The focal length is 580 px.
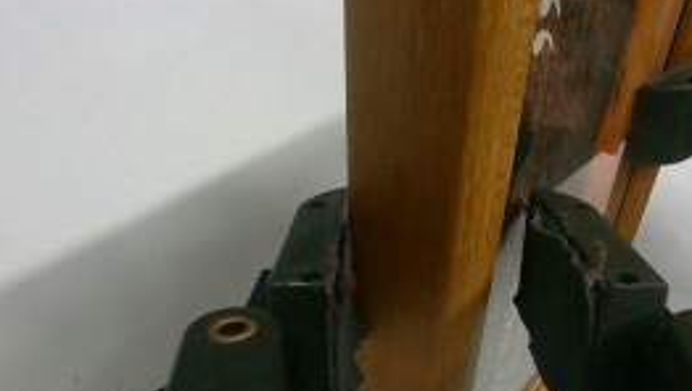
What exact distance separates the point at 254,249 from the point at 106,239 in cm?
5.2

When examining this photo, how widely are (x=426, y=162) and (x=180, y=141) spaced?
0.194 m

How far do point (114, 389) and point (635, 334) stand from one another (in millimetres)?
156

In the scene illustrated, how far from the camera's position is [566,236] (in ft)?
0.273

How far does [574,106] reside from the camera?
0.348ft

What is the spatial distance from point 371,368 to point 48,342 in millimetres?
124

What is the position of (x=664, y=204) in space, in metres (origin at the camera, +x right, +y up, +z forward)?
(0.196, -0.006, 0.337)

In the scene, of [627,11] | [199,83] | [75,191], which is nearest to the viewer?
[627,11]

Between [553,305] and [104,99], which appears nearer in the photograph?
[553,305]

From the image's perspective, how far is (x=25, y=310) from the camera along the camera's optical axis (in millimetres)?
184

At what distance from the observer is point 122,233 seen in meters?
0.213

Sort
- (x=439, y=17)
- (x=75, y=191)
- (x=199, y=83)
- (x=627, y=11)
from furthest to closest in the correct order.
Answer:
(x=199, y=83)
(x=75, y=191)
(x=627, y=11)
(x=439, y=17)

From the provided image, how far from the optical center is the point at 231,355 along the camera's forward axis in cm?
6.7

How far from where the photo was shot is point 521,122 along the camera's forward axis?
0.088 metres

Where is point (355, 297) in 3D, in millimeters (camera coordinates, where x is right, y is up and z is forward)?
(2, -17, 94)

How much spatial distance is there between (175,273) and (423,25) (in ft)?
0.539

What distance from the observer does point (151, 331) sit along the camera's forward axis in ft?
0.629

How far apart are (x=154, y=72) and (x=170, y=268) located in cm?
10.7

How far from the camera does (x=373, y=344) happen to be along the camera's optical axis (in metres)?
0.098

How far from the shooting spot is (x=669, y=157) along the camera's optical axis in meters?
0.151

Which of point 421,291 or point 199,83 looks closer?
point 421,291

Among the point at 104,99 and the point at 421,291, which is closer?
the point at 421,291

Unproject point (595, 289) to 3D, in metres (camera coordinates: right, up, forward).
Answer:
(0.032, -0.012, 0.071)
